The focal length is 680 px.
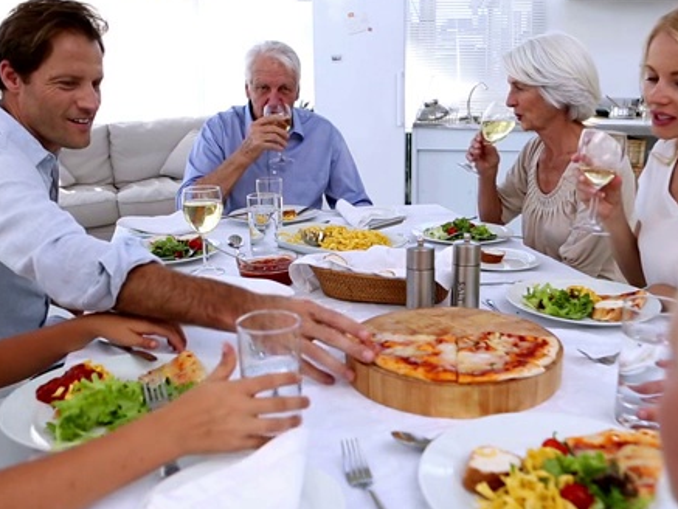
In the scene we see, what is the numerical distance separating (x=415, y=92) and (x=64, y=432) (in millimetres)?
5473

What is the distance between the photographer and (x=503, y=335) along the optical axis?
1212 mm

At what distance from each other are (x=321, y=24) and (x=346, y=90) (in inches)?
20.9

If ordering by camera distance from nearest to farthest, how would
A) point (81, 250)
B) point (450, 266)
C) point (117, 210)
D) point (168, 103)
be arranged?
1. point (81, 250)
2. point (450, 266)
3. point (117, 210)
4. point (168, 103)

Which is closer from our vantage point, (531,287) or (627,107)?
(531,287)

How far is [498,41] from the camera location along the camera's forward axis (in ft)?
19.2

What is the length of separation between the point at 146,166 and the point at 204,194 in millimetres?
4196

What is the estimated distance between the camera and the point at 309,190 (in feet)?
10.3

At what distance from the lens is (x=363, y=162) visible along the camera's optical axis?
5453mm

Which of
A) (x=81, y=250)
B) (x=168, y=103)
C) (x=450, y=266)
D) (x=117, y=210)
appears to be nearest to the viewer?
(x=81, y=250)

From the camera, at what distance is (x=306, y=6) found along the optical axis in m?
6.36

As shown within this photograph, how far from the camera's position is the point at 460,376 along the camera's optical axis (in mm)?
1038

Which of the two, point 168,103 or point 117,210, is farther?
point 168,103

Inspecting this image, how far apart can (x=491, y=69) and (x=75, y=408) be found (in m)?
5.53

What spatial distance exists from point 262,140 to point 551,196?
110 centimetres

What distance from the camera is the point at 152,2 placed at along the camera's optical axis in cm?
613

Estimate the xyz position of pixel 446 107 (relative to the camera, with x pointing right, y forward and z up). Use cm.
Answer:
(91, 581, 125)

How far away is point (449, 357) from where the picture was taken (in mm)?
1113

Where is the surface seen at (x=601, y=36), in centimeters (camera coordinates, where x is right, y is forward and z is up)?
(223, 574, 185)

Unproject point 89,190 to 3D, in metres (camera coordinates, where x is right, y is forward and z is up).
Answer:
(-1.91, 5.33, 0.49)

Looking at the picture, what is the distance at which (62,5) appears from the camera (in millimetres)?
1683

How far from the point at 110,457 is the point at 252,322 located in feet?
0.79

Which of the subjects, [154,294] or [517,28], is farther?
[517,28]
